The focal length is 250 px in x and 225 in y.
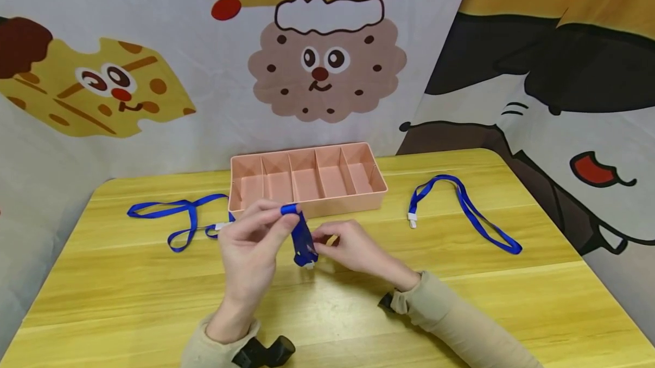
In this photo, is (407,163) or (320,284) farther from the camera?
(407,163)

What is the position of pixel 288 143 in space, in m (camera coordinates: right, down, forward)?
(-0.088, -0.101, 0.576)

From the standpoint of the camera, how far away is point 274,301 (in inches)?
17.07

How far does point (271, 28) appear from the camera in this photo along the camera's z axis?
0.368 meters

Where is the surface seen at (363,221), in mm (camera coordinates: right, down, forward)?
(78, 89, 542)

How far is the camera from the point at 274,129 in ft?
1.742

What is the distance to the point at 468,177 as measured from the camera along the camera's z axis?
25.14 inches

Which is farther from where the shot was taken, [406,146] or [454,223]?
[406,146]

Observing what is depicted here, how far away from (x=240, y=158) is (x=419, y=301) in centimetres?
45.0

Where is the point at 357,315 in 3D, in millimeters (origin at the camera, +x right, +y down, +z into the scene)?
(51, 248, 431)

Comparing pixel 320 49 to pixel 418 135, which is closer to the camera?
pixel 320 49

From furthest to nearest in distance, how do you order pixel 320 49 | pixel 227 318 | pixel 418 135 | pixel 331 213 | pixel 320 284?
pixel 418 135 > pixel 331 213 > pixel 320 284 > pixel 320 49 > pixel 227 318

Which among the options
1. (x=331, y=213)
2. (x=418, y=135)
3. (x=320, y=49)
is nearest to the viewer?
(x=320, y=49)

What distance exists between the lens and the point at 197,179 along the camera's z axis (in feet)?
2.010

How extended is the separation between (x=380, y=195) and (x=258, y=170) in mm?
294

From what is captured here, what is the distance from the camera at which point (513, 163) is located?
25.70 inches

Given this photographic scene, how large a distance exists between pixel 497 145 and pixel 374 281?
53.6 centimetres

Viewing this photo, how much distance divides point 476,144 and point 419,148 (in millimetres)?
162

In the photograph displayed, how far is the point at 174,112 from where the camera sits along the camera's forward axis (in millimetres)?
468

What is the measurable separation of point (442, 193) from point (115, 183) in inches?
30.04

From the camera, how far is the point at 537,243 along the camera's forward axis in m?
0.524

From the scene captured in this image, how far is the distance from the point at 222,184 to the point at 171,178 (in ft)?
0.399

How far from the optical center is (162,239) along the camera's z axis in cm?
49.9
